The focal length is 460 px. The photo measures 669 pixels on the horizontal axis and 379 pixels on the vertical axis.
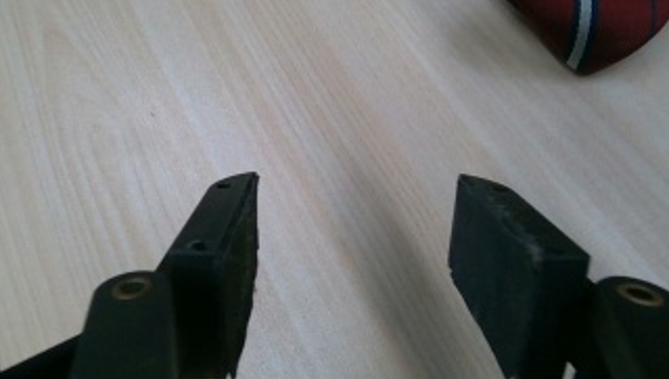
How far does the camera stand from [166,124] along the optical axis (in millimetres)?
166

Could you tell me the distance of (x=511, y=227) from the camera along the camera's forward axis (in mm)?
79

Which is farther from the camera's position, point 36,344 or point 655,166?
point 36,344

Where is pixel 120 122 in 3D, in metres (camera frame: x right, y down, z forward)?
(-0.082, -0.026, 0.169)

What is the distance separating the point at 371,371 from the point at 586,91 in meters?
0.110

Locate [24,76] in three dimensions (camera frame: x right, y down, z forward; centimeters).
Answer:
(-12.9, -4.7, 18.0)

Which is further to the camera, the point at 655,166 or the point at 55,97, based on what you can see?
the point at 55,97

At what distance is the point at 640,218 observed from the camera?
0.137 m

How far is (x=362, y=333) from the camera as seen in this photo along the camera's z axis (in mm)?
144

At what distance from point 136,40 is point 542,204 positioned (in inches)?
6.22

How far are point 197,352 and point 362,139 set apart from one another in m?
0.095

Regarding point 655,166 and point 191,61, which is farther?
point 191,61

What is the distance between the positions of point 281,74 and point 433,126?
0.186 ft

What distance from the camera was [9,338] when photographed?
0.534 ft

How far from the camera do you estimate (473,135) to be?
0.485ft

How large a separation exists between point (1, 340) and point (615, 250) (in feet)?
0.691

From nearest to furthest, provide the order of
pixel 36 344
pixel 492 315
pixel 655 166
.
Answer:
pixel 492 315, pixel 655 166, pixel 36 344

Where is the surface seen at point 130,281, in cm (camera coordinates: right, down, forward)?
(-3.2, 1.4, 6.9)

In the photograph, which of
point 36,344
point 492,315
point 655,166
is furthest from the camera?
point 36,344

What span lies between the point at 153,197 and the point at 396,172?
87mm

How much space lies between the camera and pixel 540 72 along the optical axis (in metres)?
0.147

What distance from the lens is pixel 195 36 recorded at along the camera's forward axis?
17.0 cm

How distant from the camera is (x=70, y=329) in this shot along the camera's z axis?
160mm
